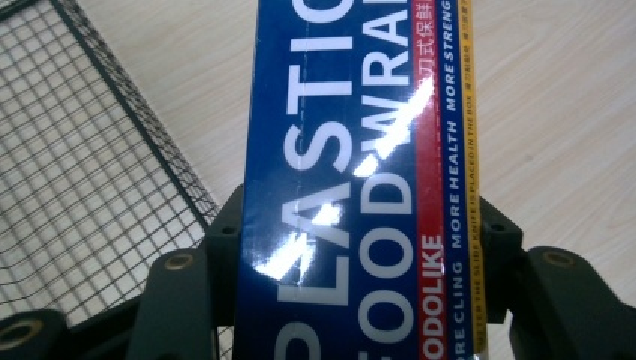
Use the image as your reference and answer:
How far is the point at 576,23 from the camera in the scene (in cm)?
29.5

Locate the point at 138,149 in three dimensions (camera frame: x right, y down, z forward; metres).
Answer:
(-0.144, -0.025, 0.260)

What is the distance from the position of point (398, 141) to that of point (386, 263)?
0.027 m

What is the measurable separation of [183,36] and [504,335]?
1.155 feet

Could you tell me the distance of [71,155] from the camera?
258mm

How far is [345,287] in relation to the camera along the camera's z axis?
0.224 ft

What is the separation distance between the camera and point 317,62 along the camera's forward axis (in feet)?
0.260

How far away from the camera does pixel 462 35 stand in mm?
78

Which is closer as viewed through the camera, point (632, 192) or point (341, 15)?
point (341, 15)

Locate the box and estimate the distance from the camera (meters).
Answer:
(353, 180), 0.073 meters

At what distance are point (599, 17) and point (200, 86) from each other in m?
0.364

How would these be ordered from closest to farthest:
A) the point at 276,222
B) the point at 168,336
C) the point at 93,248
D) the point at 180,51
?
1. the point at 168,336
2. the point at 276,222
3. the point at 93,248
4. the point at 180,51

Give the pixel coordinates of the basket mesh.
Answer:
[74, 150]

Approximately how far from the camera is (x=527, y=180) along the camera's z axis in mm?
267

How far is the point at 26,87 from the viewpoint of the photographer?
26.4cm

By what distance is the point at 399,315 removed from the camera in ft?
0.217

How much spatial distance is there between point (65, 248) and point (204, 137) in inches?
5.27

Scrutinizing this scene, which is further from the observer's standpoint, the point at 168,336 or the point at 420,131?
the point at 420,131

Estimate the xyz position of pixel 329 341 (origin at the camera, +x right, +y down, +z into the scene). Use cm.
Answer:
(0.2, 3.3, 6.6)
